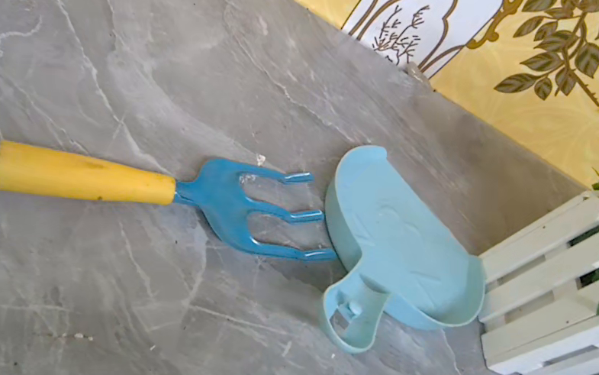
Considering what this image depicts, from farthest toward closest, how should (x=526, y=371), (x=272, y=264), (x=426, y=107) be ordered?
(x=426, y=107), (x=526, y=371), (x=272, y=264)

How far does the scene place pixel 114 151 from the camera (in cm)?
31.7

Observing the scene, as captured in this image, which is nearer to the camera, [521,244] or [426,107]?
[521,244]

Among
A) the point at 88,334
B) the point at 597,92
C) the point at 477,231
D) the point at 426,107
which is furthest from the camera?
the point at 597,92

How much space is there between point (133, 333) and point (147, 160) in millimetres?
109

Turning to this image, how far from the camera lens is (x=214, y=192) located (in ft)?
1.085

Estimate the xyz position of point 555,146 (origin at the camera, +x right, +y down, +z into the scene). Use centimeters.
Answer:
(31.7, -5.0, 67.0)

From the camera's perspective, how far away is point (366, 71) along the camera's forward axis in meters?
0.537

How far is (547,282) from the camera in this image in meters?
0.382

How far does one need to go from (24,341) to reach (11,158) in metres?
0.086

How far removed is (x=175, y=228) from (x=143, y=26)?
169 mm

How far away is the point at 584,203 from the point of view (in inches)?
14.83

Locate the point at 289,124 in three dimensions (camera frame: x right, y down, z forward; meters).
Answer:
(-0.010, -0.050, 0.425)

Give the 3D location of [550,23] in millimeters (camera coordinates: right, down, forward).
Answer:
(263, -164, 561)

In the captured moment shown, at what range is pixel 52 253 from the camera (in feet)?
0.864

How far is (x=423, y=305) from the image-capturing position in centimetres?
39.4

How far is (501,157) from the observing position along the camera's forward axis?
1.941 ft

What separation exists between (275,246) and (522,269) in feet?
0.664

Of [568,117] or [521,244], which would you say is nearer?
[521,244]

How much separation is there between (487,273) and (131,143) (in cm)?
29.7

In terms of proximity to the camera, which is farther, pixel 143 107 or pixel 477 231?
pixel 477 231

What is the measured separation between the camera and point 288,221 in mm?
365

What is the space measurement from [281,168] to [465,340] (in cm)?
18.5
